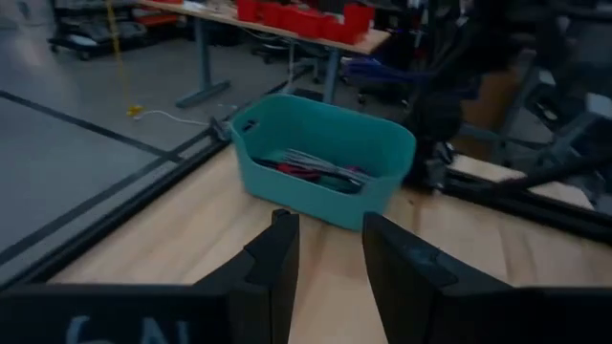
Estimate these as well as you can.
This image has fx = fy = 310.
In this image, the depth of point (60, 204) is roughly 5.2 ft.
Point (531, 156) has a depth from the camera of 7.9 ft.
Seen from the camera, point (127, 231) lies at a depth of 1.4 ft.
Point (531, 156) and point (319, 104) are 8.3 ft apart.
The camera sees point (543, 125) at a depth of 7.6 ft.
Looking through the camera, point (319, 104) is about 1.9 ft away.
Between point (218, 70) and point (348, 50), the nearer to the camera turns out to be point (348, 50).
